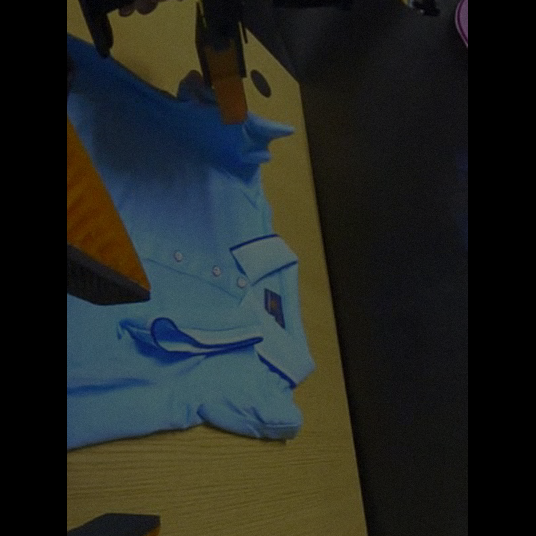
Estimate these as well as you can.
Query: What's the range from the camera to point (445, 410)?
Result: 41.9 centimetres
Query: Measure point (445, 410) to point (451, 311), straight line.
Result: 11.5 centimetres
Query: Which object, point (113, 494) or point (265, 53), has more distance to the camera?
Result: Point (265, 53)
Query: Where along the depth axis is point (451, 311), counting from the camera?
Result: 44.8 centimetres
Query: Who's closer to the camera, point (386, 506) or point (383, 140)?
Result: Point (386, 506)
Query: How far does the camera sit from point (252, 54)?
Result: 66.2 centimetres
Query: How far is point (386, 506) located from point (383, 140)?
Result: 49.3 centimetres
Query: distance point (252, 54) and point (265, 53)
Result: 6.6 centimetres
